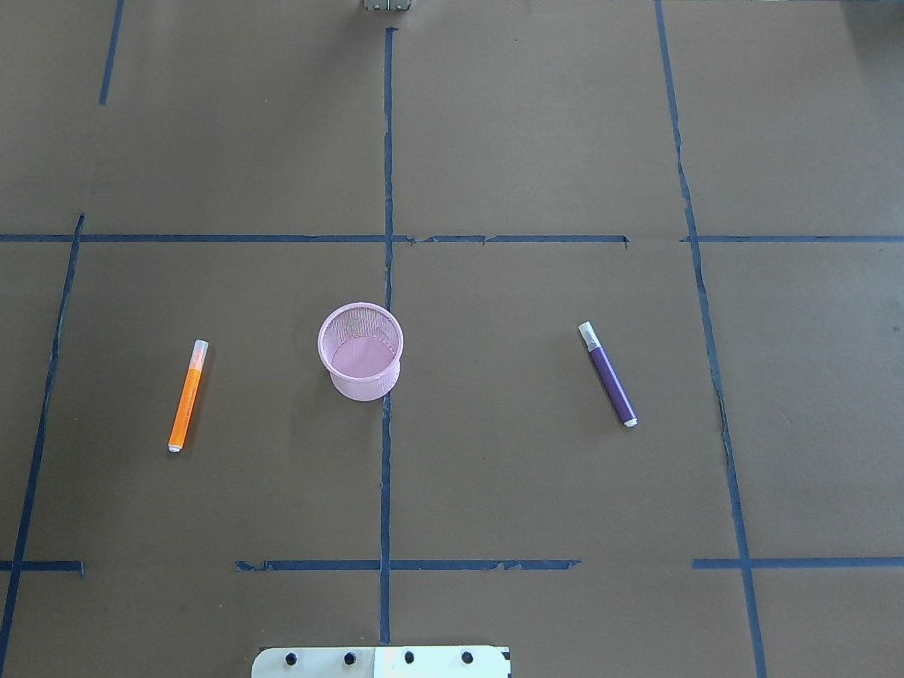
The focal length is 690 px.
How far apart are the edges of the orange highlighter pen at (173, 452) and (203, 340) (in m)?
0.136
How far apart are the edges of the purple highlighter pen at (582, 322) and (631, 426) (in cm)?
13.6
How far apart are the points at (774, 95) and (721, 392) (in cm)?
45.7
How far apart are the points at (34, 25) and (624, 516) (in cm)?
105.7
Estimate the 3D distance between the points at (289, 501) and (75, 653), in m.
0.263
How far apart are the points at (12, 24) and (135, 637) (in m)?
0.876
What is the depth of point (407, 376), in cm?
82.9
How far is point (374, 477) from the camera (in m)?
0.789
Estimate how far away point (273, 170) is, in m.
0.934
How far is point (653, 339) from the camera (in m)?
0.854
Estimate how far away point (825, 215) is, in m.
0.915
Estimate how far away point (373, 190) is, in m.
0.927
